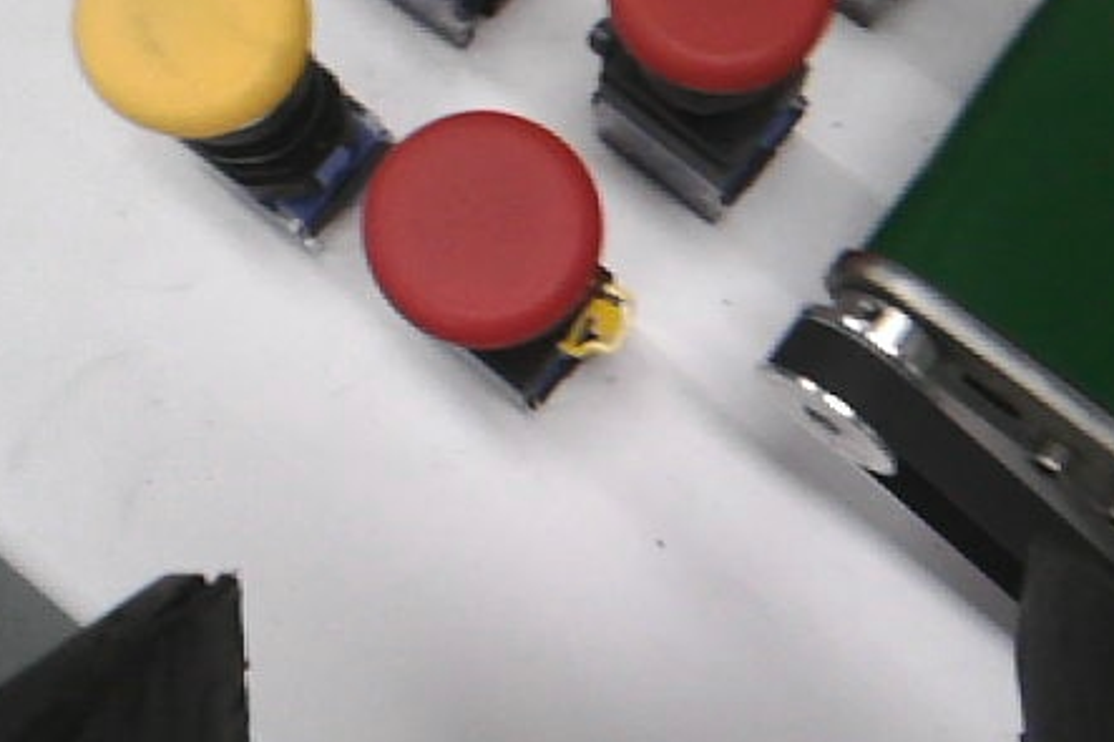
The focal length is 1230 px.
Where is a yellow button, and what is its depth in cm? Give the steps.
Pixel: (192, 18)
Edges: (74, 25), (310, 25)
Size in pixels = 310 − 74 = 236 px
True size ≈ 3.7 cm
Depth = focal length × true size / size in pixels = 1230 × 3.7 / 236 = 19.3 cm
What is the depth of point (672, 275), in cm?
26.8
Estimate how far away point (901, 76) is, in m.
0.276
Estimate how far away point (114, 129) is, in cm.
27.2
